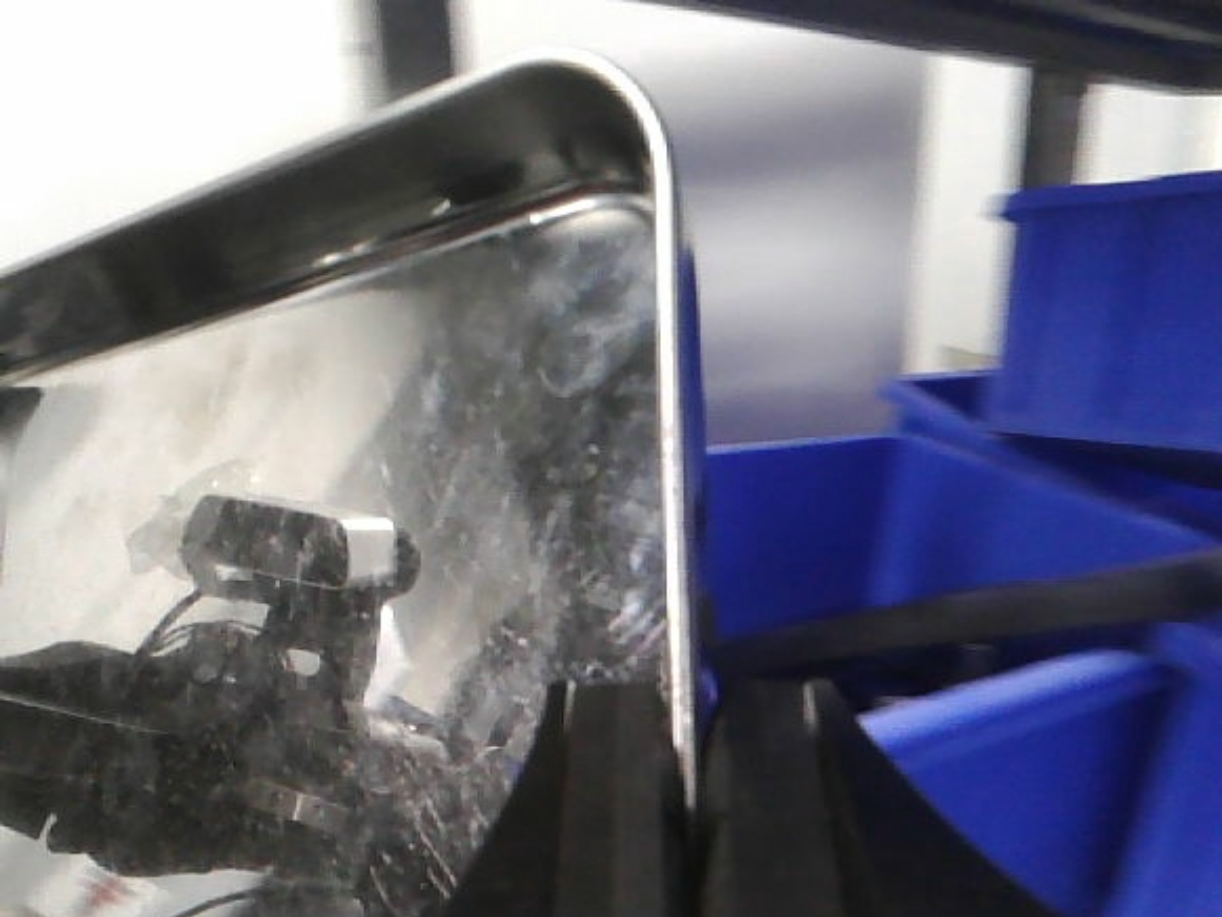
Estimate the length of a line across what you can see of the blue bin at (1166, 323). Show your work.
Physical size ≈ 17.0 cm
Opposite edges: (1166, 179), (1166, 451)
Apparent size = 451 − 179 = 272 px
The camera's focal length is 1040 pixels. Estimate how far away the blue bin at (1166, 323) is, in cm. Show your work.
Distance from the camera = focal length × physical size / apparent size = 1040 × 17.0 / 272 = 65.0 cm
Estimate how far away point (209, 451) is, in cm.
23.9
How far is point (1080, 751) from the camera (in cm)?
49.4
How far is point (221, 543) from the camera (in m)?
0.226
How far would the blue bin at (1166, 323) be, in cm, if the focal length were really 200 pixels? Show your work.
Distance from the camera = focal length × physical size / apparent size = 200 × 17.0 / 272 = 12.5 cm
